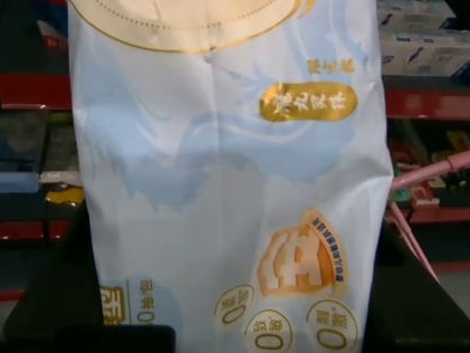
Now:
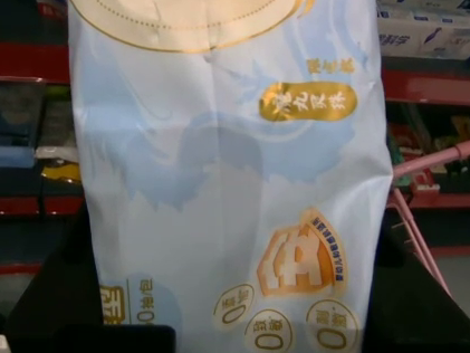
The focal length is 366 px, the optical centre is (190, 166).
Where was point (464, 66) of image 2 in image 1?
[451, 82]
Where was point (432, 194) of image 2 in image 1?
[432, 208]
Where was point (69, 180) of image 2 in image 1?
[73, 203]
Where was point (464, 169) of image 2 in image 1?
[463, 182]
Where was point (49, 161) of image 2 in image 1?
[53, 185]
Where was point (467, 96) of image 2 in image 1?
[454, 111]
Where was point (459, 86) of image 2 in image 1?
[446, 101]
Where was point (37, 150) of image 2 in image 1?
[41, 175]
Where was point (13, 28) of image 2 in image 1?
[20, 60]
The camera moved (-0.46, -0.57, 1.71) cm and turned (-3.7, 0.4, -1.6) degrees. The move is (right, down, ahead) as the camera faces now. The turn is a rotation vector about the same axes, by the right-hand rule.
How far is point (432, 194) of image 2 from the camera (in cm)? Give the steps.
In image 1: (432, 208)
Lens distortion: small
With the camera's turn undone = (432, 208) rotated by (3.7, -0.4, 1.6) degrees = (426, 191)
Shift in x = 426 − 432 = -6 px, too small to triangulate
Depth ≈ 94.3 cm
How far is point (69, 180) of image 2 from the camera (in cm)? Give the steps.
In image 1: (73, 203)
Lens distortion: small
With the camera's turn undone = (73, 203) rotated by (3.7, -0.4, 1.6) degrees = (70, 176)
Shift in y = 176 − 180 = -4 px, too small to triangulate
Depth ≈ 74.5 cm
